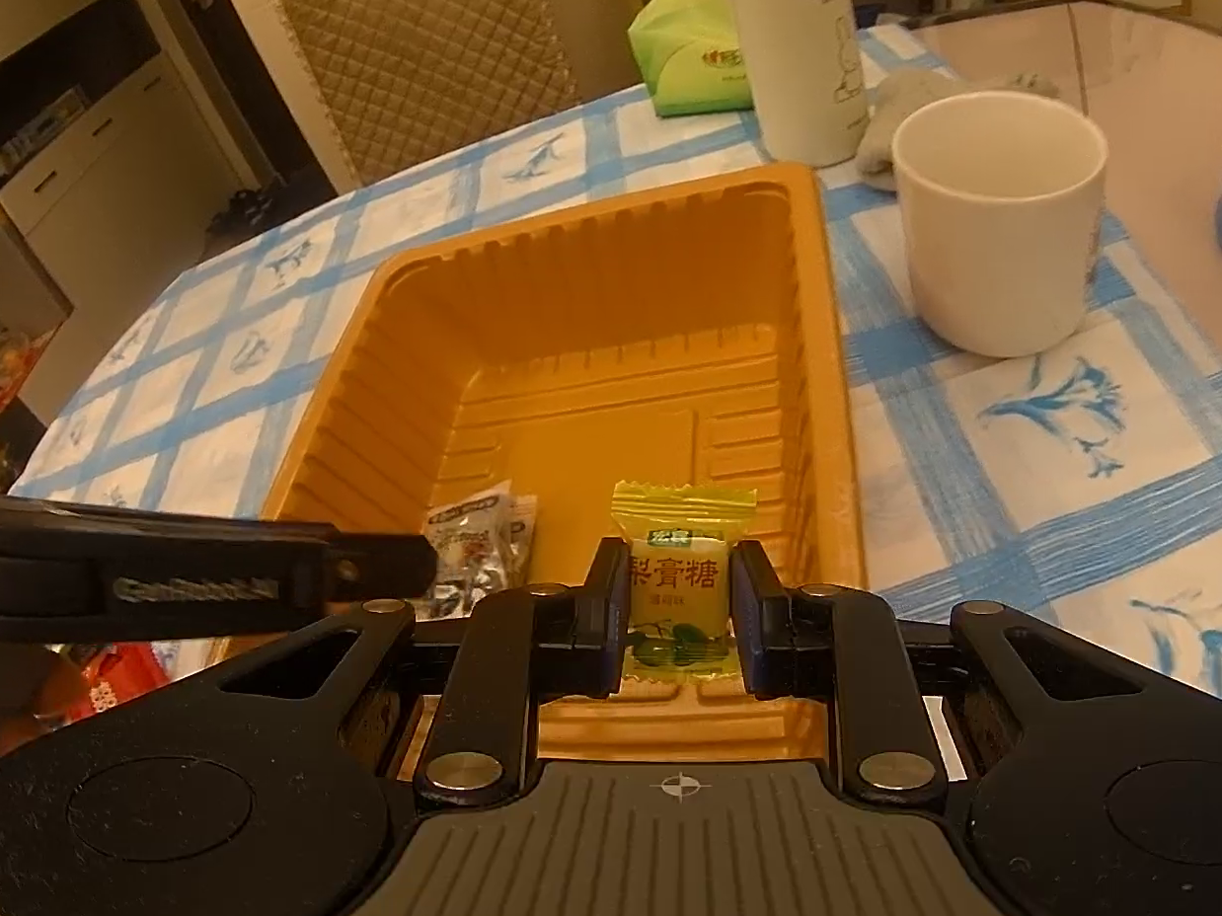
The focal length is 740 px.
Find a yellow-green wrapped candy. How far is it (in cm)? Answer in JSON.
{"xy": [686, 568], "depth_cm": 13.6}
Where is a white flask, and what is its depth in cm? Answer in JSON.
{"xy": [790, 5], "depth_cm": 35.0}
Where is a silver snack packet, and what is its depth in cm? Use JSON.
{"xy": [479, 537], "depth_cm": 26.5}
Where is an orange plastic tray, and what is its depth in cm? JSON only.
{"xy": [582, 211], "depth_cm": 32.3}
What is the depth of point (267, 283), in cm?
54.1
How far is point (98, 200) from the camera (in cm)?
191.9
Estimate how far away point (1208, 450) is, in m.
0.22
